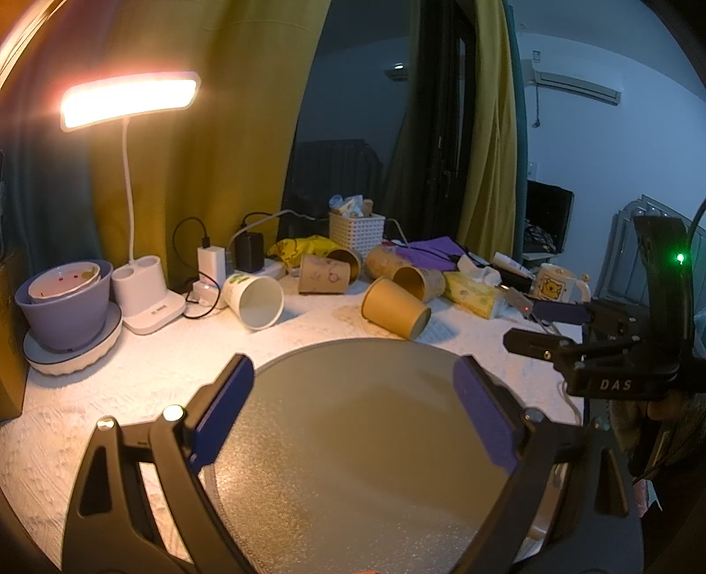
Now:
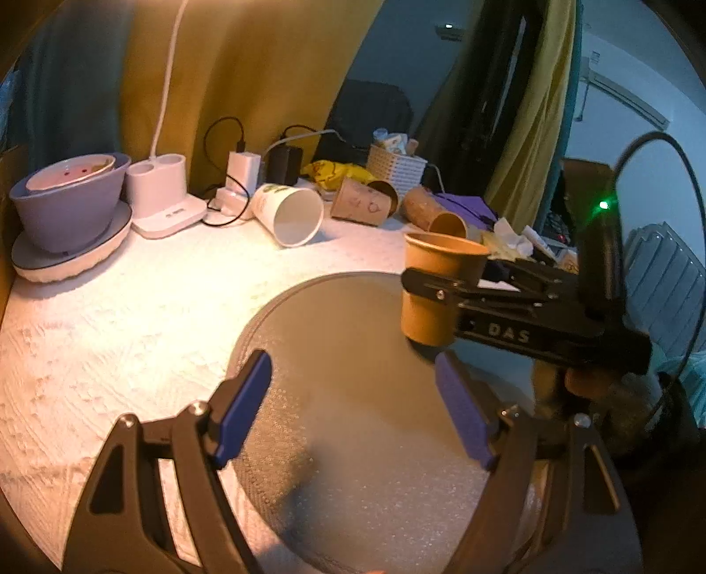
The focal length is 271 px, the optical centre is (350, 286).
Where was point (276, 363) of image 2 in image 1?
[245, 433]
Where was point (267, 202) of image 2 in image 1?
[232, 292]
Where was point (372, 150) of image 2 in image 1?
[331, 218]
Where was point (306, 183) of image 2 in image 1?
[273, 263]
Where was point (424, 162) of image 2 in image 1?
[382, 219]
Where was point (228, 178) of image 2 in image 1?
[200, 272]
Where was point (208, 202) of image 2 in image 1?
[186, 296]
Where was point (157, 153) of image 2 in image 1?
[135, 257]
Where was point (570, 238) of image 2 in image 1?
[556, 246]
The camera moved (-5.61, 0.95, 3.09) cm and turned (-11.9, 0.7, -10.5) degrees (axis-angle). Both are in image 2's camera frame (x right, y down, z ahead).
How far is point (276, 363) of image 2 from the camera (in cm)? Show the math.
Match in image 1: (245, 433)
Lens distortion: too large to triangulate
Depth by eye ≈ 17.8 cm
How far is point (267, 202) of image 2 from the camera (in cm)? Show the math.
Match in image 1: (232, 292)
Lens distortion: too large to triangulate
Depth by eye ≈ 29.6 cm
